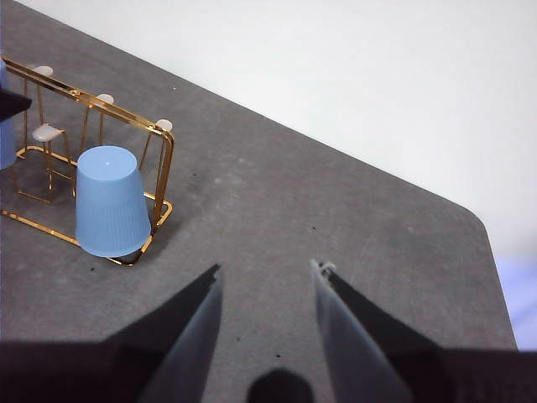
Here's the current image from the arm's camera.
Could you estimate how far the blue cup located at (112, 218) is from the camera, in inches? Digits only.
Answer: 15.7
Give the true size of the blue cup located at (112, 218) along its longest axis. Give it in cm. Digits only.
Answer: 12.5
